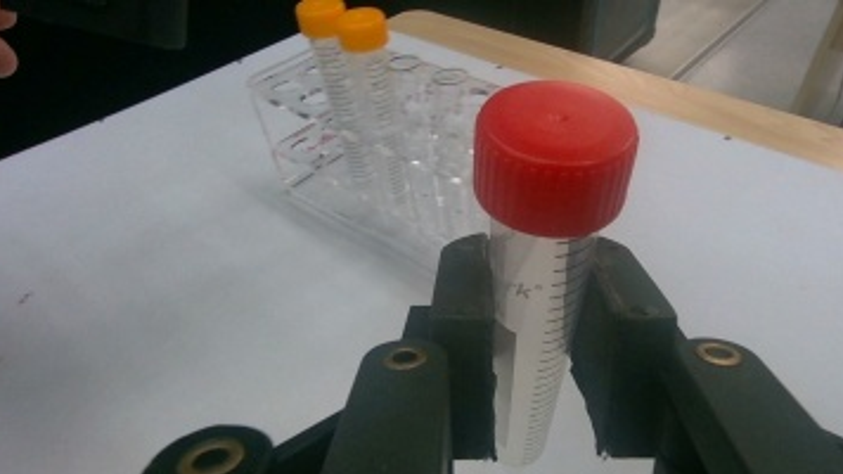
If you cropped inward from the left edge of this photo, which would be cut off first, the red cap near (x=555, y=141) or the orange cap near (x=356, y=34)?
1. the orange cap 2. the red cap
1
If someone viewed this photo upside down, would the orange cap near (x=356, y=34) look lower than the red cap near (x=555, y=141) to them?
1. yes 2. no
1
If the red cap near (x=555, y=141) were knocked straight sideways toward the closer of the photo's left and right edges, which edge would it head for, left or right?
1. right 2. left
1
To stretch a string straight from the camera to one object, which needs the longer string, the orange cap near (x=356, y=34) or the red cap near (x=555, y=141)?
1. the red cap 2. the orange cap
2
